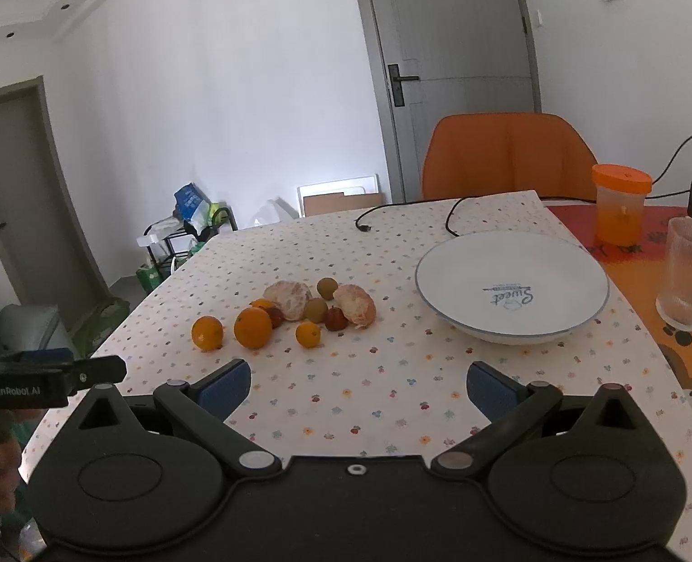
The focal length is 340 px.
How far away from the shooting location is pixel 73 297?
79.59 inches

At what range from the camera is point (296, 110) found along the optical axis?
167.0cm

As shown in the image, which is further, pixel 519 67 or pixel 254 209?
pixel 254 209

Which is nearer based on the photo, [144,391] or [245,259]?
[144,391]

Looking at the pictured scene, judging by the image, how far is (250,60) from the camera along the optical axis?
1544mm

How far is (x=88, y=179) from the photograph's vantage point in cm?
202.5

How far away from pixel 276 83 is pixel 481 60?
3.607 feet

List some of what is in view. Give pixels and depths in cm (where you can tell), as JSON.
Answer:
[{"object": "white plate", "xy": [512, 317], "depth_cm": 30.2}, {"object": "clear glass", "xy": [684, 272]}, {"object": "orange-lidded cup", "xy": [620, 205], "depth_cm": 35.1}]

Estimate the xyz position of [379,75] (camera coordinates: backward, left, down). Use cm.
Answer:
(-149.3, -16.3, -105.0)

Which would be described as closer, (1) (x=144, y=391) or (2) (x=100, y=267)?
(1) (x=144, y=391)

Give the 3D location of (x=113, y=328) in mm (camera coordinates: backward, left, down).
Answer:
(-1953, 1630, 331)

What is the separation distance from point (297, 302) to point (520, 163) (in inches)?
26.91

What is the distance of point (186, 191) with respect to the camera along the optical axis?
1843 mm

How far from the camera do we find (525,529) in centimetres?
3.5

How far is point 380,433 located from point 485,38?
1847 mm

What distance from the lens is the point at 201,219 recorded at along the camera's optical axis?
6.085 ft

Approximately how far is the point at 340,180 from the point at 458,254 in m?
1.556

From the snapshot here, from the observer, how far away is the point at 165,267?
2.131m
